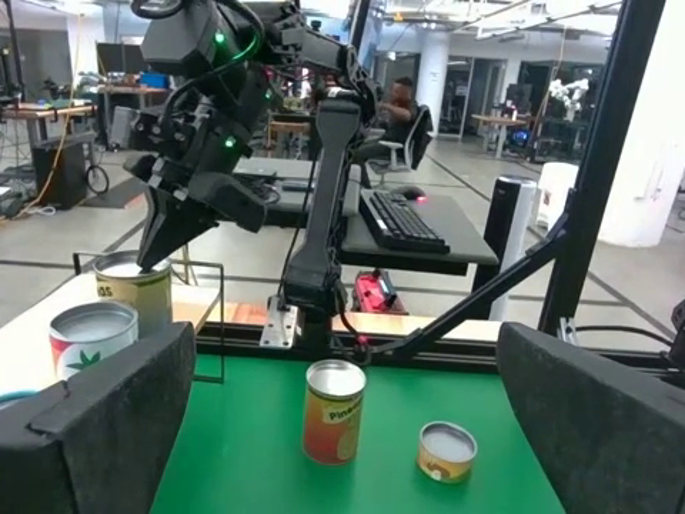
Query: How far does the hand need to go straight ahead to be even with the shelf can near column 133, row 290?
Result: 26.6 centimetres.
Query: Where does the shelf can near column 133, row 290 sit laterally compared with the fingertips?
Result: Approximately 15.9 centimetres left.
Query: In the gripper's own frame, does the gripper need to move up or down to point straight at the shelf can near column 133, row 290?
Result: It's down.
